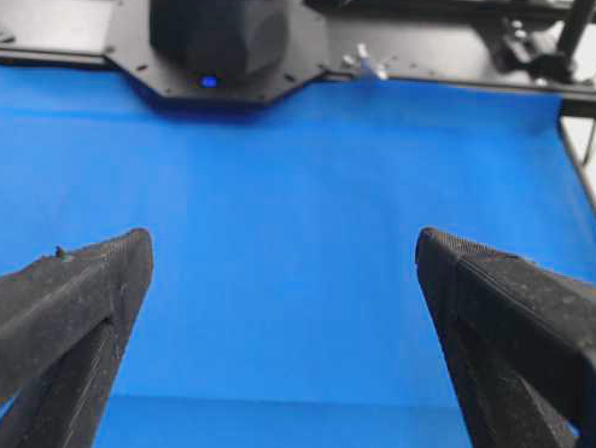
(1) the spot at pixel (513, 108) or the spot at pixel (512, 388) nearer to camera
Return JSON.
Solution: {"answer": "spot at pixel (512, 388)"}
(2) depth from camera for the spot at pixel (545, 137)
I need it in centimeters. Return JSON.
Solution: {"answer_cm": 68.9}
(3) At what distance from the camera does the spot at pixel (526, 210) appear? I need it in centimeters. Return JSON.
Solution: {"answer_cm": 62.0}
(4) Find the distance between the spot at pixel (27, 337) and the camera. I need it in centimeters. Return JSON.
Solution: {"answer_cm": 10.5}
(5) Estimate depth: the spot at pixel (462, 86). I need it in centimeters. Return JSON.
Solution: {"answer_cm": 68.8}
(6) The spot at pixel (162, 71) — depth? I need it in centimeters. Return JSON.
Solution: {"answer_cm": 64.7}
